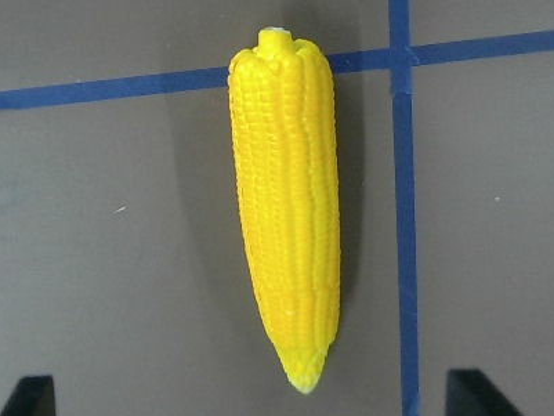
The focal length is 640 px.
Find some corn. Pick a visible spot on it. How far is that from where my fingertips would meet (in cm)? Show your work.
Where the fingertips would meet: at (246, 387), depth ~ 16.0 cm
Corn: at (281, 82), depth ~ 27.4 cm
Ahead = object depth - fingertip depth = 27.4 - 16.0 = 11.4 cm
Right of the fingertips ~ 2.3 cm
Down from the fingertips ~ -9.0 cm
Straight-line distance = sqrt(ahead**2 + right**2 + down**2) = sqrt(11.4**2 + 2.3**2 + (-9.0)**2) = 14.7 cm
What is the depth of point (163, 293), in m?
0.35
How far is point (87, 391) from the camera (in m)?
0.36
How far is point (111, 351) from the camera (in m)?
0.36
